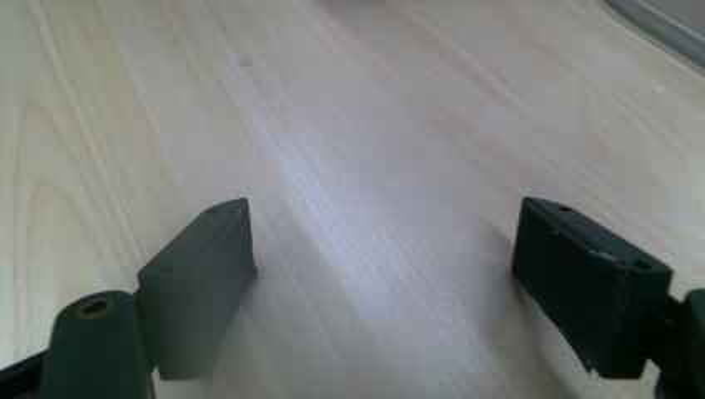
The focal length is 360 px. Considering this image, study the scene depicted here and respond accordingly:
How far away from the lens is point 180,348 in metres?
0.06

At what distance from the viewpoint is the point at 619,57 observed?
14.7 centimetres

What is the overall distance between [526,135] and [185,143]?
12.1 cm

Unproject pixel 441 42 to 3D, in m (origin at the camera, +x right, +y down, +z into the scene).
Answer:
(0.038, -0.067, 0.153)

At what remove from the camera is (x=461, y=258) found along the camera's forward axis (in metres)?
0.10

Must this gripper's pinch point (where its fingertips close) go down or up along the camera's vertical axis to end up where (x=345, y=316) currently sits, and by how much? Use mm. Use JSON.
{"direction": "down", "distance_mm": 23}

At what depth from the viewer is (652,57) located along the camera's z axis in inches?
5.79

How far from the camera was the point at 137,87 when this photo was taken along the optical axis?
0.461ft

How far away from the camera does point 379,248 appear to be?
0.11 meters

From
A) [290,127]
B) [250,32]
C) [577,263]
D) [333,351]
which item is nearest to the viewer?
[577,263]

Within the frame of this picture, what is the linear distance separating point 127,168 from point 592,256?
133 millimetres

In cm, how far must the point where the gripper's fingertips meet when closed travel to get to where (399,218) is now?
0.7

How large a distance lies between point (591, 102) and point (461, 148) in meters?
0.06

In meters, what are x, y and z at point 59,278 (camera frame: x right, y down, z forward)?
(-0.083, 0.022, 0.102)

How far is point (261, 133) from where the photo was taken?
0.421 feet

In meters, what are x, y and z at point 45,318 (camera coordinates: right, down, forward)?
(-0.083, 0.032, 0.097)

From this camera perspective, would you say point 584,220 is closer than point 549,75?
Yes

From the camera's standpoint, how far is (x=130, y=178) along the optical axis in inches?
4.70

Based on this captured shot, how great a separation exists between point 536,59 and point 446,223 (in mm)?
88

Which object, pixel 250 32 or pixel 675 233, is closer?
pixel 675 233

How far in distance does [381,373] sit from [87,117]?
0.14m

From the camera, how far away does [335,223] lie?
111 mm

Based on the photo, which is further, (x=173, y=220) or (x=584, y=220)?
(x=173, y=220)

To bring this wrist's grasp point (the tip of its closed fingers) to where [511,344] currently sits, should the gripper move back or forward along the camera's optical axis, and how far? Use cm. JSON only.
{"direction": "back", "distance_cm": 1.9}

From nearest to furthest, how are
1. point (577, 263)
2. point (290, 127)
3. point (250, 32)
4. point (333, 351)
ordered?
point (577, 263) < point (333, 351) < point (290, 127) < point (250, 32)

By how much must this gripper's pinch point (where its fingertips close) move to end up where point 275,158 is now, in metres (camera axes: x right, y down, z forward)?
(-0.035, -0.022, 0.010)

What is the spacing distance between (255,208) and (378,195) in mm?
39
